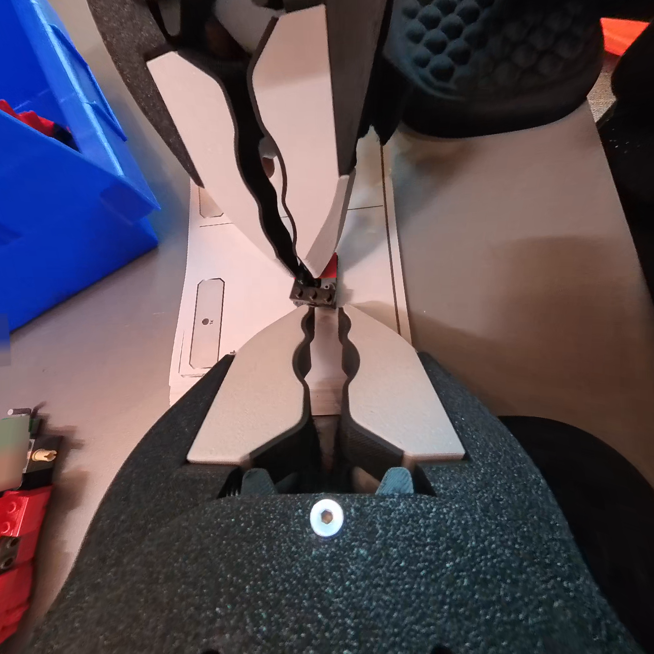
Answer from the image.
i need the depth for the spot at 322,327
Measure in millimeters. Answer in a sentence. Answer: The spot at 322,327 lies at roughly 152 mm from the camera.
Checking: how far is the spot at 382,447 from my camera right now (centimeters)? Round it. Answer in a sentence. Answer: The range from the camera to the spot at 382,447 is 7 cm.
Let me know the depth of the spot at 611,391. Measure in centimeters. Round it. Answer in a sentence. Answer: The estimated depth of the spot at 611,391 from the camera is 13 cm.
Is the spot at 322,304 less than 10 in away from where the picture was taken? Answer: Yes.
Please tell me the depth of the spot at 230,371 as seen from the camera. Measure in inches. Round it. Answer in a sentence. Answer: The distance between the lens and the spot at 230,371 is 3 in.
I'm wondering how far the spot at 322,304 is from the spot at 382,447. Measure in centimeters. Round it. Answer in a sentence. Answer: The 3D distance between the spot at 382,447 and the spot at 322,304 comes to 9 cm.
